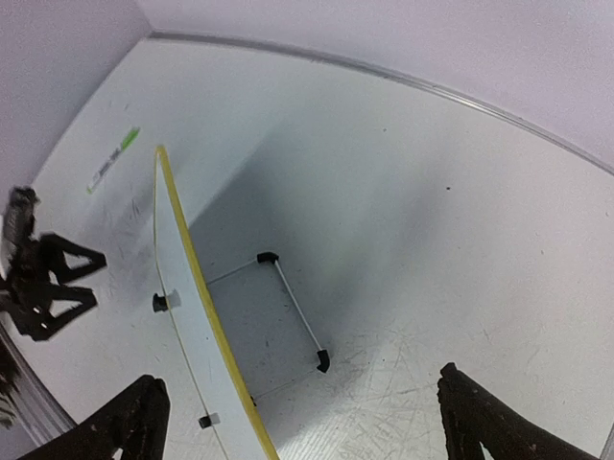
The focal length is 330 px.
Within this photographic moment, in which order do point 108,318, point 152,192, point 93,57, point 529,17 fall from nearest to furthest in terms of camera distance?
point 529,17, point 108,318, point 152,192, point 93,57

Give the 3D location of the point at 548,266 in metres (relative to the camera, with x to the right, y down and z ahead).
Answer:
(0.312, 0.046, 0.334)

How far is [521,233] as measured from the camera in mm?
356

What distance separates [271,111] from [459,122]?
284 millimetres

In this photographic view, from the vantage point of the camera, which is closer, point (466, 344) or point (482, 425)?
point (482, 425)

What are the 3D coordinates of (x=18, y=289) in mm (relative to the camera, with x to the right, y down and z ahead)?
(-269, 57, 234)

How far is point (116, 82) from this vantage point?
60.7cm

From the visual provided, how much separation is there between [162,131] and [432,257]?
0.463 metres

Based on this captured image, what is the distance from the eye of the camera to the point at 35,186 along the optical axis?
0.551m

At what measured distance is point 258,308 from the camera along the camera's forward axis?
385 mm

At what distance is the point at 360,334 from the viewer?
1.161 feet

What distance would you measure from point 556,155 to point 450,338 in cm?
31.9

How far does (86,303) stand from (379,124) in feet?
1.408

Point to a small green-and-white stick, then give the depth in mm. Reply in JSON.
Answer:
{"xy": [113, 157], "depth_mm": 520}

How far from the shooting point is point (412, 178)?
40.8cm

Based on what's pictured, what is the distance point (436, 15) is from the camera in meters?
0.361

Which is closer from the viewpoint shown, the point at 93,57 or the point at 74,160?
the point at 74,160

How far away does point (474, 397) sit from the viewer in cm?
7.5
